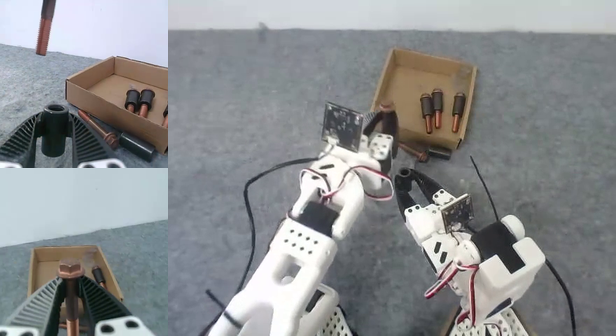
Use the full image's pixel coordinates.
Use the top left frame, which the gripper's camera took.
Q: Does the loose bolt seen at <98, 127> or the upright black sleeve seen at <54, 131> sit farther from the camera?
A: loose bolt
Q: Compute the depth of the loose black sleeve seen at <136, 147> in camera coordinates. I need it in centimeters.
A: 17.5
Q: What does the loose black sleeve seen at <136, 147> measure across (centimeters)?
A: 1.7
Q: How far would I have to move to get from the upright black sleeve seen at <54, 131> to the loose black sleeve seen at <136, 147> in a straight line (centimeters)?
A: 11.3
